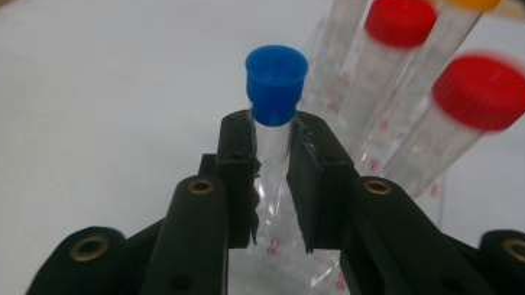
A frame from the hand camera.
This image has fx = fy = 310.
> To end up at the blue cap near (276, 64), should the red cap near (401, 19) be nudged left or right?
Left
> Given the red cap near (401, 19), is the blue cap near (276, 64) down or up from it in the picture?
Down
